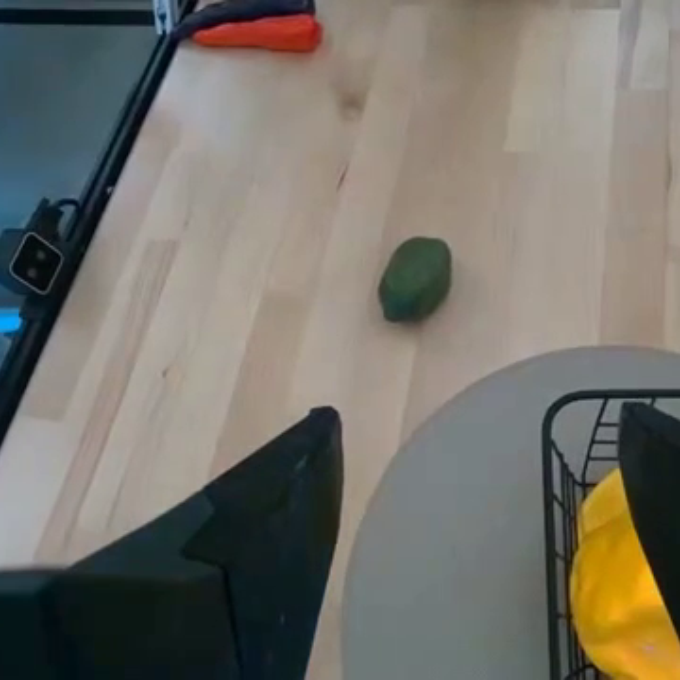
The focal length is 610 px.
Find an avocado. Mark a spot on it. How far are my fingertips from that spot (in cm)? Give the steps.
Where the fingertips would meet: at (480, 441), depth ≈ 10.9 cm
Avocado: at (416, 280), depth ≈ 46.9 cm
Forward = object depth − fingertip depth = 46.9 − 10.9 = 36.0 cm
Right of the fingertips ≈ -1.4 cm
Down from the fingertips ≈ -6.1 cm
Straight-line distance = √(forward² + right² + down²) = √(36.0² + (-1.4)² + (-6.1)²) = 36.5 cm
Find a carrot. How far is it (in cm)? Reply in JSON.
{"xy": [289, 34], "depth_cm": 62.8}
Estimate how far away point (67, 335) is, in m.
0.533
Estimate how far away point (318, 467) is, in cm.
8.4
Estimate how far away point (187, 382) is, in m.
0.497
